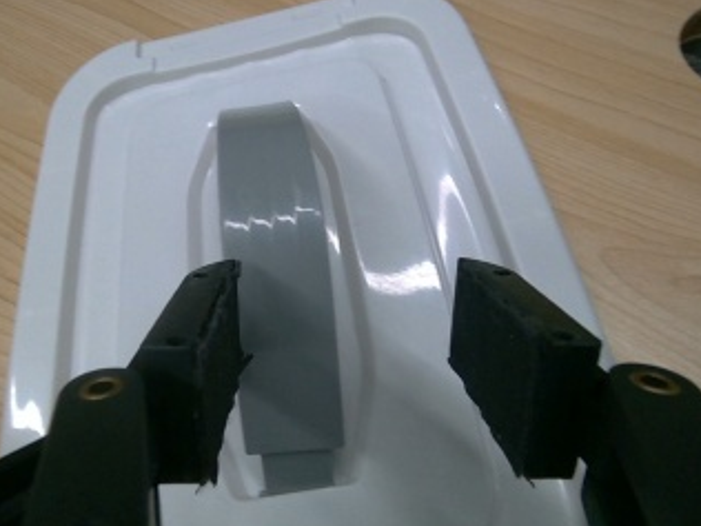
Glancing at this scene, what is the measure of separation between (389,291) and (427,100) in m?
0.072

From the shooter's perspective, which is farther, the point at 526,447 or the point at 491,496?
the point at 491,496

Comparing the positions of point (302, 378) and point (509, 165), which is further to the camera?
point (509, 165)

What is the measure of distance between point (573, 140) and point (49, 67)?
0.223 metres

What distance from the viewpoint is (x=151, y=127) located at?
0.179 m

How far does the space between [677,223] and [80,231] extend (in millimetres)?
193

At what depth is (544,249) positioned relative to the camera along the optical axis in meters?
0.143

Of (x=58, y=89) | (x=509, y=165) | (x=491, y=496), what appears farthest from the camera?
(x=58, y=89)

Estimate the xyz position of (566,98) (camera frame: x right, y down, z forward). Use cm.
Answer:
(7.6, -5.8, 17.8)

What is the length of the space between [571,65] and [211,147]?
0.135m

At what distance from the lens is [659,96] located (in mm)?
175

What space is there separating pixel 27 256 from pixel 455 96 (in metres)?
0.157

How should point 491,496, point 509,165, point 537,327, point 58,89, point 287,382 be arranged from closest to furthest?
1. point 537,327
2. point 287,382
3. point 491,496
4. point 509,165
5. point 58,89

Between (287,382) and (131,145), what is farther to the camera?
(131,145)

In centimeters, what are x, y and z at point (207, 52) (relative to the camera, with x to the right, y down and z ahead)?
(-5.9, -8.8, 19.5)

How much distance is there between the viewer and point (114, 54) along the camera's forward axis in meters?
0.199

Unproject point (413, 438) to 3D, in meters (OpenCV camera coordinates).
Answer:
(0.016, 0.047, 0.130)

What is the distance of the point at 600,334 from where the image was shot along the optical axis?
0.135 meters

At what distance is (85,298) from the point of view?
15.0 centimetres

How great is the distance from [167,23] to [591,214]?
19.4 cm

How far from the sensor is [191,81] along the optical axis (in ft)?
0.614

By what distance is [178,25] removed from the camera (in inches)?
8.38

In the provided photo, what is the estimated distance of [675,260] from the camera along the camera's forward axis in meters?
0.150
